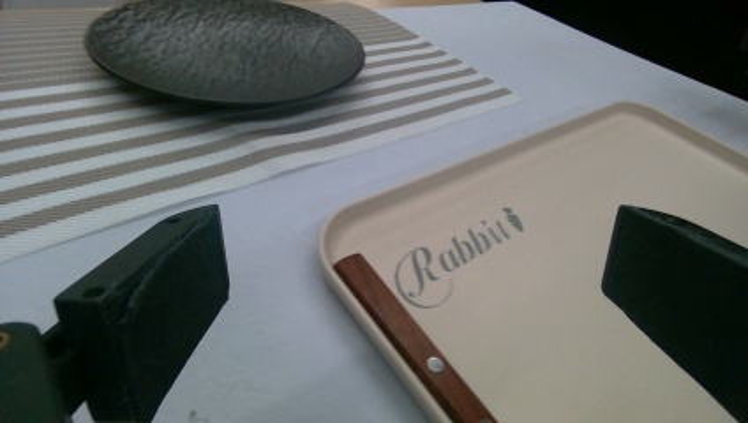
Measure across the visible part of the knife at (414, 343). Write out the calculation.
Physical span ≈ 1.4 cm
Edges: (401, 354), (426, 334)
Apparent span = √((426 - 401)² + (354 - 334)²) = 32 px
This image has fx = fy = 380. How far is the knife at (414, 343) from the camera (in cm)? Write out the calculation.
Distance from the camera = focal length × physical span / apparent span = 380 × 1.4 / 32 = 16.6 cm
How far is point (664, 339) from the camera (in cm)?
7.9
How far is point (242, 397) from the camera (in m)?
0.140
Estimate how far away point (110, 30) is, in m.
0.288
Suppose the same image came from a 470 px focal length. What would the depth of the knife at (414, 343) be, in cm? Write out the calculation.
Distance from the camera = focal length × physical span / apparent span = 470 × 1.4 / 32 = 20.6 cm
